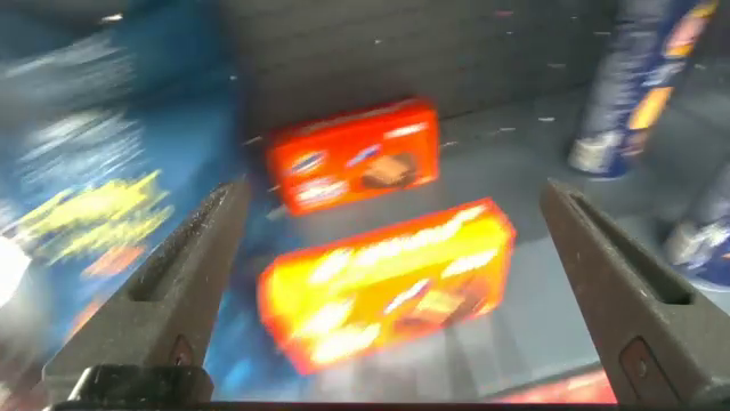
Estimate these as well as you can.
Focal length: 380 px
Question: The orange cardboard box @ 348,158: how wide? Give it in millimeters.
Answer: 101 millimeters

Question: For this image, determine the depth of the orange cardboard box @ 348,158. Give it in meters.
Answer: 0.413 meters

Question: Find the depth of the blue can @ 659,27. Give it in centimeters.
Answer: 31.3 centimeters

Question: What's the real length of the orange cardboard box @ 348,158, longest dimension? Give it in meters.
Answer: 0.189 meters

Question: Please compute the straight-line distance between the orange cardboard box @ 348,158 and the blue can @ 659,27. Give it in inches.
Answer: 11.7 inches

